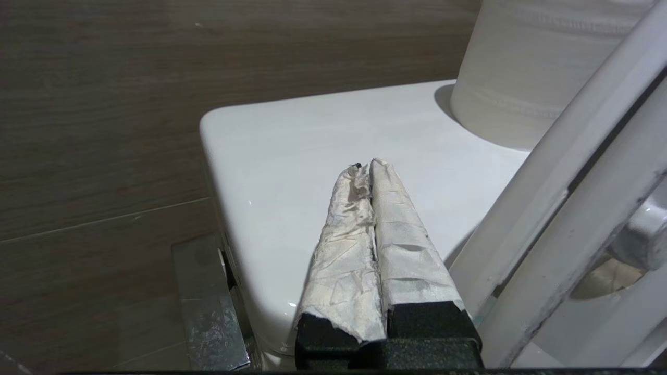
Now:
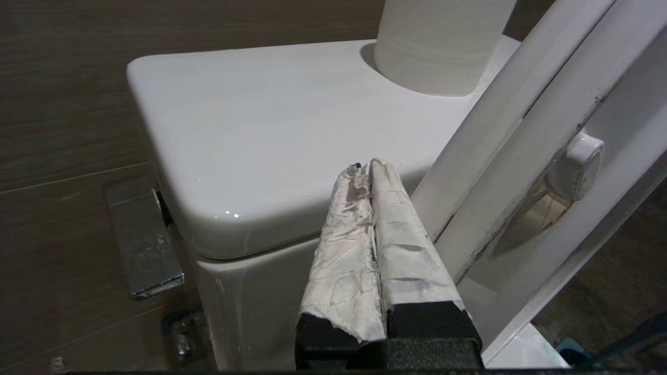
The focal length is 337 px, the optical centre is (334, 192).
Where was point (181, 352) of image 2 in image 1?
out of view
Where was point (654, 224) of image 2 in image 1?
out of view
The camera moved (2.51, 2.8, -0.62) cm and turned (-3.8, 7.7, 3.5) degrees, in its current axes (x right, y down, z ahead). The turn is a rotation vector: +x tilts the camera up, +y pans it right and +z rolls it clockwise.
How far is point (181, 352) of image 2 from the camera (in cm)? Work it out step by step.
Same point in image 1: out of view, so can't triangulate
Depth: about 59.0 cm
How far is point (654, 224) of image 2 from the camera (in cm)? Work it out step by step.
Same point in image 1: out of view, so can't triangulate
Depth: about 107.4 cm
